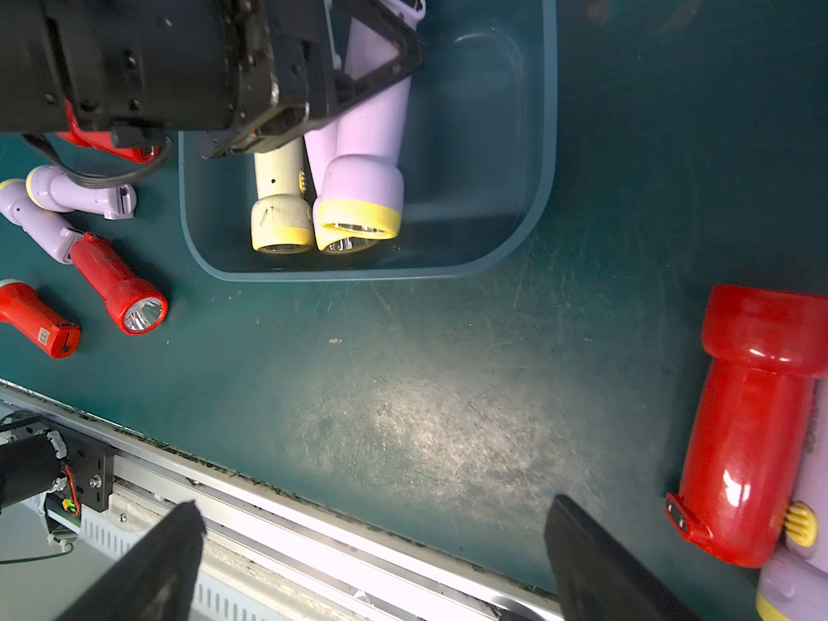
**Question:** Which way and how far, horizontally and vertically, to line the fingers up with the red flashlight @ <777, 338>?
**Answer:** 7.0 inches right / 0.3 inches up

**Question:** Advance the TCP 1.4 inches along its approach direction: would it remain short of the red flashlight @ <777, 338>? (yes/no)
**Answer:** yes

